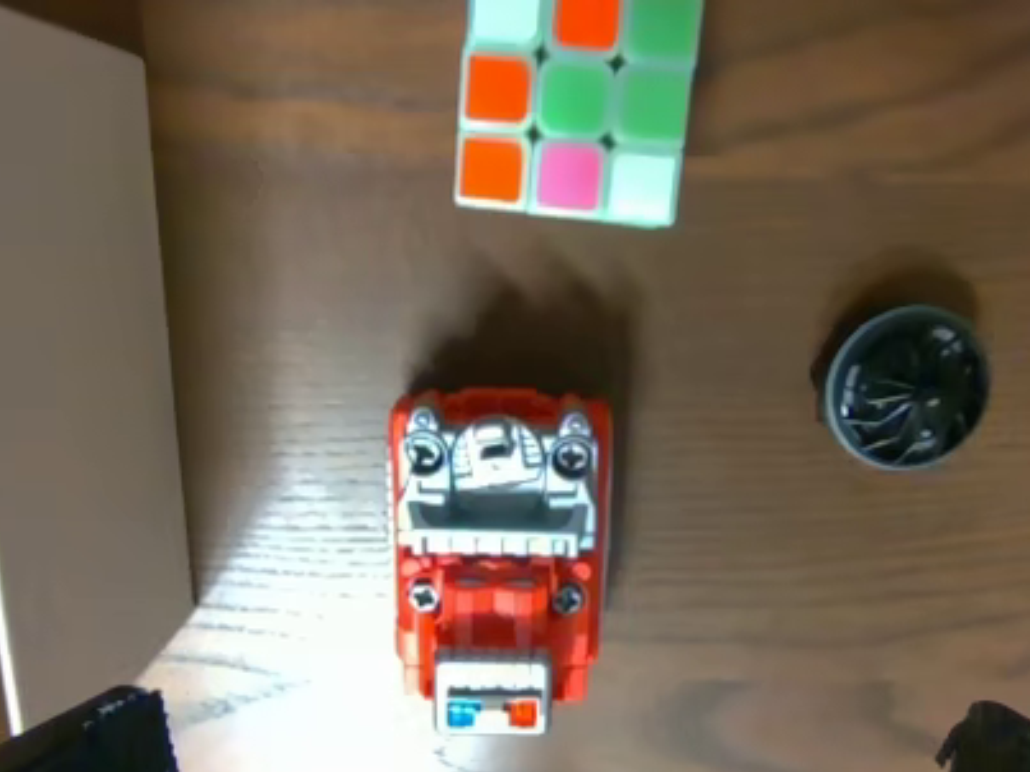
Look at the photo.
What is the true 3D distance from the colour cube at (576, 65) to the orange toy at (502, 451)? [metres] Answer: Straight line: 0.098 metres.
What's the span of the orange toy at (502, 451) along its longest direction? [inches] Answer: I make the orange toy at (502, 451) about 3.8 inches.
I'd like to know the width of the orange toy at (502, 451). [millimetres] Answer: I'd put it at 59 millimetres.
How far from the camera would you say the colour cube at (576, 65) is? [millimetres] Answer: Approximately 198 millimetres.
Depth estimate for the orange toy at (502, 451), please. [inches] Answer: It's about 8.8 inches away.
